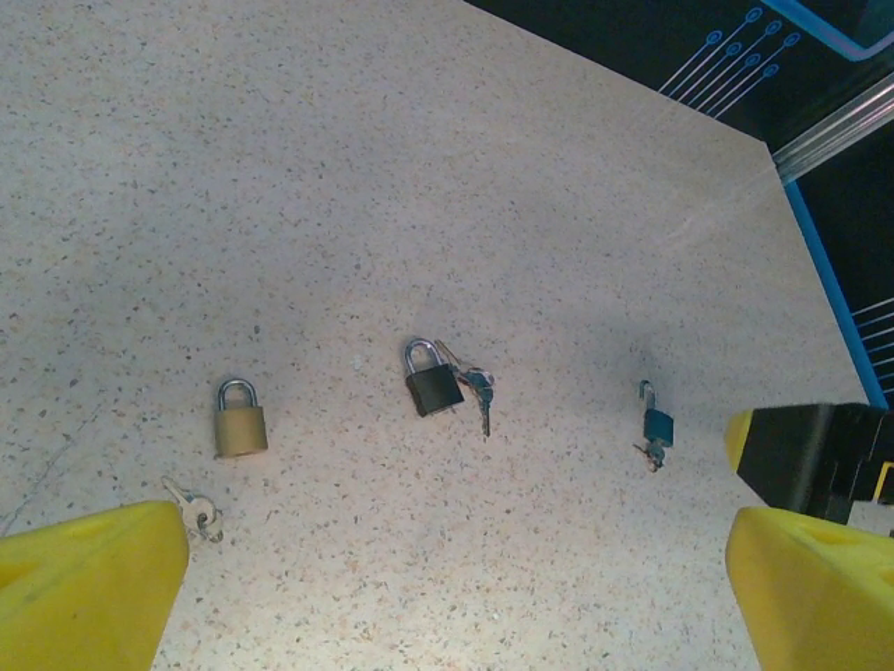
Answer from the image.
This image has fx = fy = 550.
Suppose a calibration error shifted a marker from the dark padlock at pixel [433, 385] to the brass padlock at pixel [240, 432]. In which direction is the shift, left or right?
Answer: left
Which way, leftward or rightward in the camera's view, must the dark padlock at pixel [433, 385] be slid to knock into the key at pixel [200, 513]?
Answer: leftward
If y increases upward from the bottom of the image, is the y of the key at pixel [200, 513] minus the y of the dark padlock at pixel [433, 385] positive or negative?
Answer: negative
A puck slides from the brass padlock at pixel [240, 432] horizontally toward the left border of the image. Will it go over the image's central vertical line?
Answer: no
In a list sorted by increasing x-coordinate, would an object exactly at the image centre come after or before the key at pixel [200, 513]?
Answer: after
